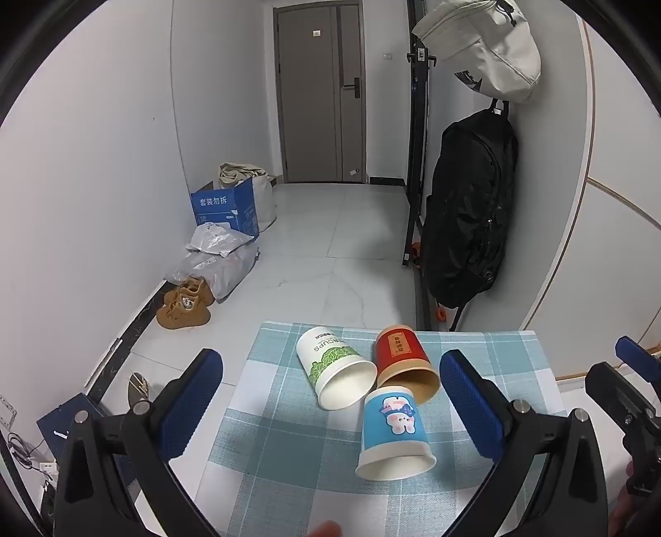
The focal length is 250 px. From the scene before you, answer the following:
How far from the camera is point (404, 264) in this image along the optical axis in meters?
1.041

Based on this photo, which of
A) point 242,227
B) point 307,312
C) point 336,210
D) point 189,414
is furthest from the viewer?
point 336,210

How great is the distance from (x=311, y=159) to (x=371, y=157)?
0.514m

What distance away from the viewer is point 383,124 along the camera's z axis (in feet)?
5.650

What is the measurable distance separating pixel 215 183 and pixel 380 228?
0.940 metres

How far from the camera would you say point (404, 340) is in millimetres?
229

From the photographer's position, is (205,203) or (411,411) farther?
(205,203)

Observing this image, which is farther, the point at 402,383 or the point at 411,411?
the point at 402,383

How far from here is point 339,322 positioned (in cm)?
81.6

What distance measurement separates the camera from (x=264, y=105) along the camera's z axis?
1.629 m

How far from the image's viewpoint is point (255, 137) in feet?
5.234

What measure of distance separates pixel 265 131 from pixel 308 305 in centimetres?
160.7

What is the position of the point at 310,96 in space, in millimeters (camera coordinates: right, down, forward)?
(-164, -1511, 1683)

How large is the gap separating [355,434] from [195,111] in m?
1.382

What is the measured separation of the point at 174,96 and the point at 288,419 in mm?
1249

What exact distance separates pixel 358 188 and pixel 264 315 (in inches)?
58.81

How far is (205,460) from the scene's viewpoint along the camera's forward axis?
1.432 feet

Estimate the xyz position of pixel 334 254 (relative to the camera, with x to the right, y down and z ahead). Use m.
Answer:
(0.018, -0.123, 1.158)

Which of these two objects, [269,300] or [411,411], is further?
[269,300]

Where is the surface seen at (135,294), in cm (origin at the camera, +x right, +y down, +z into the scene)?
(-73.0, 5.0, 75.0)

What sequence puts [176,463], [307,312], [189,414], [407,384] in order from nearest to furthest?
[189,414]
[407,384]
[176,463]
[307,312]

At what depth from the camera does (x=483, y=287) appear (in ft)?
1.472

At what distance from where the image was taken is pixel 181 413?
6.6cm
